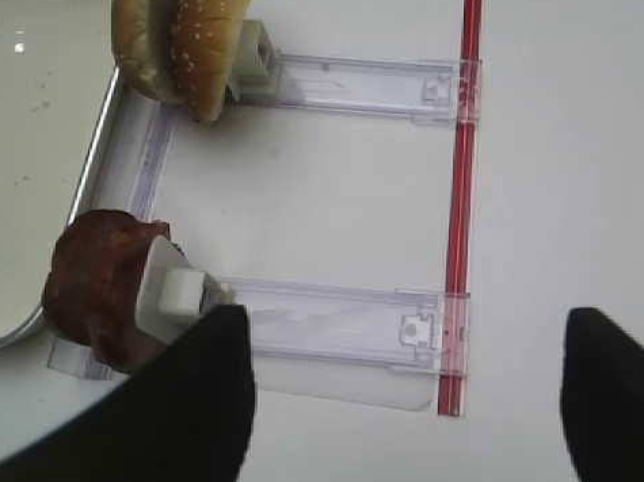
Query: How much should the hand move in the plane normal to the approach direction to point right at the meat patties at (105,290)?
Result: left by 11.7 cm, then down by 6.2 cm
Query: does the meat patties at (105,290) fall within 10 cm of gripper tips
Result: no
